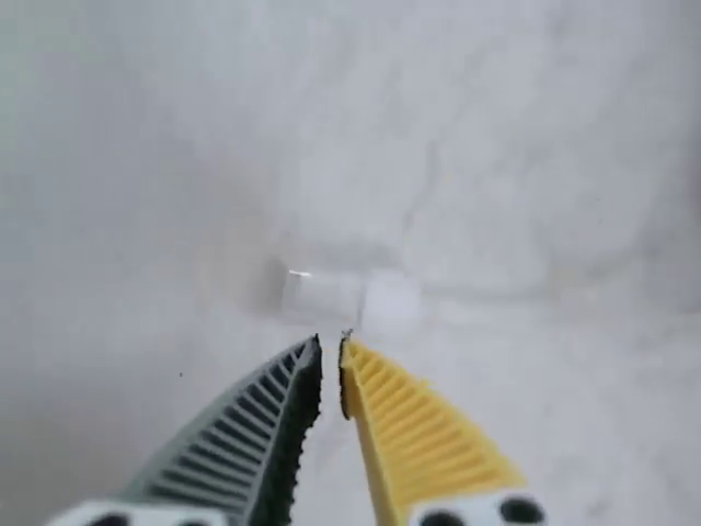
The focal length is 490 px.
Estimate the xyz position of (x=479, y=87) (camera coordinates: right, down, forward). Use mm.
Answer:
(44, -62, 172)

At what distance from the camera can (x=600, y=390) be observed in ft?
0.57

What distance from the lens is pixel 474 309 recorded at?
0.566 ft

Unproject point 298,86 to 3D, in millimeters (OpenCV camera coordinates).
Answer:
(-18, -62, 171)

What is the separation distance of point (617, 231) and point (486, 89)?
0.222 ft

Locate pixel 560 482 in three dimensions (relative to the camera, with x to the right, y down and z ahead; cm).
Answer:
(7.3, 7.6, 17.4)

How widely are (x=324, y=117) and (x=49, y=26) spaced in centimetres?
9.9

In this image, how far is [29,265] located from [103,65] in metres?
0.07

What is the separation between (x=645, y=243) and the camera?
0.17 m

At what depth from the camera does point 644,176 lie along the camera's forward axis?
0.17 meters

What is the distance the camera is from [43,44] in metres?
0.17

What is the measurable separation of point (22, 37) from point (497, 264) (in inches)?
7.13

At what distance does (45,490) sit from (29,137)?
0.12 meters

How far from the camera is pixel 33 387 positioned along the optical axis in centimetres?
16.8

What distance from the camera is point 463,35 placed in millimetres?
172

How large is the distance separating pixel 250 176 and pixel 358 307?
0.192 feet

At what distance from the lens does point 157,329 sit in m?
0.17

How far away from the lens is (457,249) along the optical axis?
0.17 m
